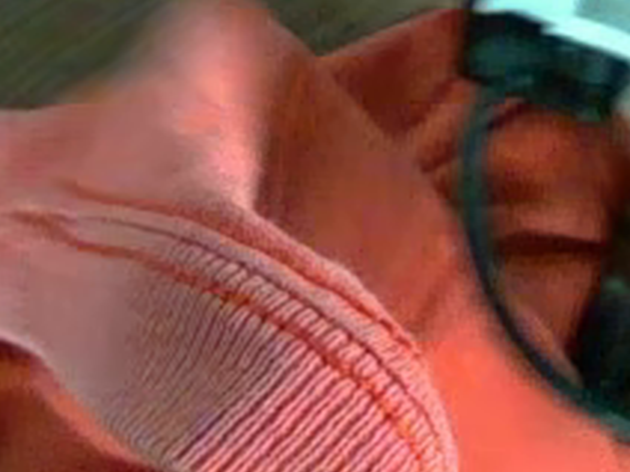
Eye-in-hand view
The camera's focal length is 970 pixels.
Seen from the camera, the spot at [402, 247] lies at a depth of 256 mm.
The distance between the lens and the spot at [411, 179] is 257 mm.
In this image, the depth of the spot at [601, 146] is roughly 266 mm.
The photo places the spot at [497, 259] at a depth of 265 mm.
Going straight from the spot at [468, 265] to the spot at [625, 425] covers 60 mm.
The depth at the spot at [468, 265] is 261 mm.
The distance between the camera and the spot at [625, 425] comes out to 251 mm.
In this image, the depth of the spot at [500, 375] is roughly 262 mm.
